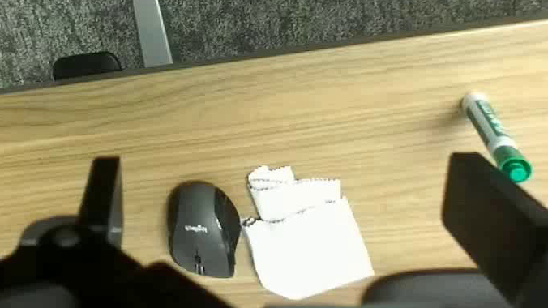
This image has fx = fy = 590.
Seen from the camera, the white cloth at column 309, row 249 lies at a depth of 0.58 metres.
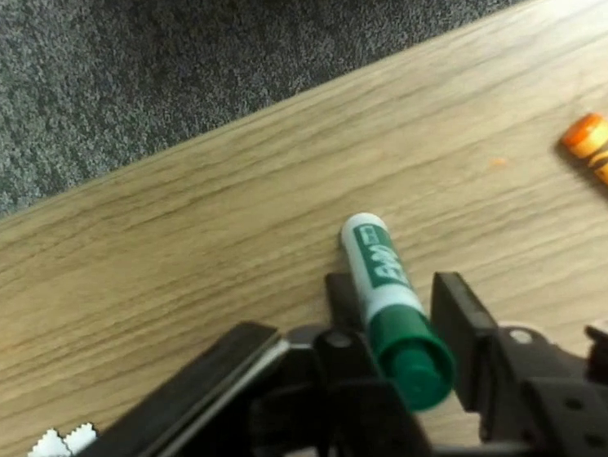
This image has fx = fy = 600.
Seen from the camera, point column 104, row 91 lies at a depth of 1.06 metres.
